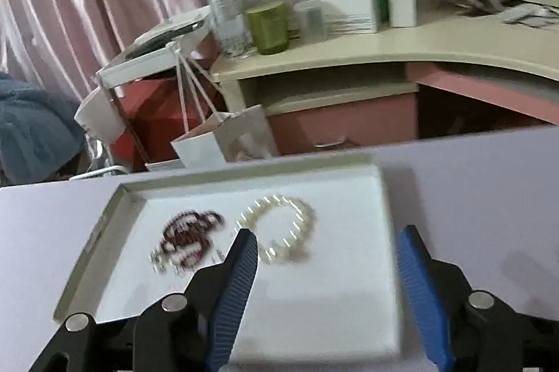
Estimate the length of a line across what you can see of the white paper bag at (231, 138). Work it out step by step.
Real size ≈ 20.2 cm
Endpoints: (175, 150), (271, 130)
Size in the image = √((271 − 175)² + (150 − 130)²) = 98 px
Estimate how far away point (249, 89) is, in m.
0.681
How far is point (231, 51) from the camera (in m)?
0.666
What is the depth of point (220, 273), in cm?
8.7
